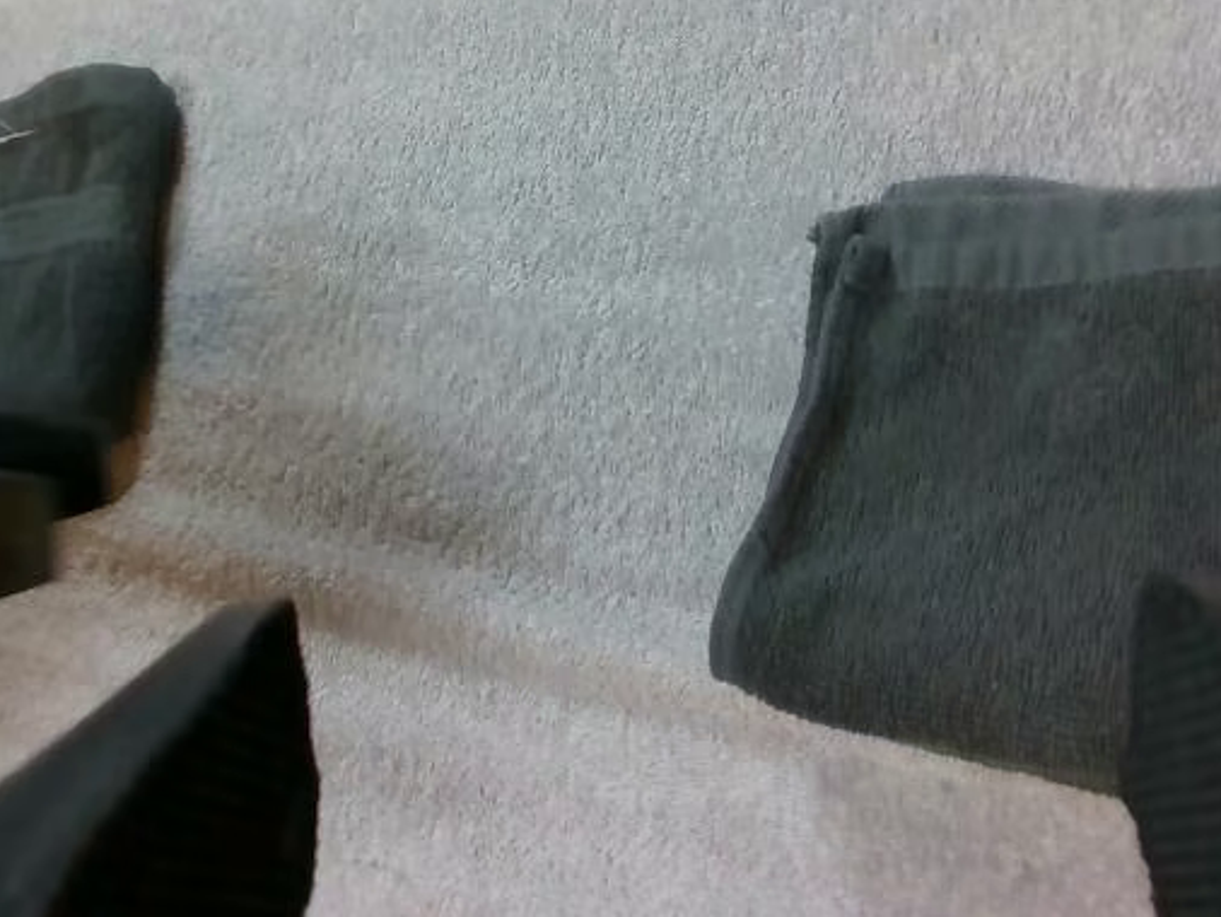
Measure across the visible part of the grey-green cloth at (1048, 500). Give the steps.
Actual size ≈ 15.7 cm
Endpoints: (1048, 184), (1048, 775)
Size in pixels = 775 - 184 = 591 px
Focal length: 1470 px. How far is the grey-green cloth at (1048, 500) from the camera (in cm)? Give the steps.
Distance = focal length · actual size / size in pixels = 1470 · 15.7 / 591 = 39.1 cm
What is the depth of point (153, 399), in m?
0.554
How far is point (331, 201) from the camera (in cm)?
53.9
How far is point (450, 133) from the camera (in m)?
0.521
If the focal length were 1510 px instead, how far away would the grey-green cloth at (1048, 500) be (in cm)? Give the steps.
Distance = focal length · actual size / size in pixels = 1510 · 15.7 / 591 = 40.1 cm
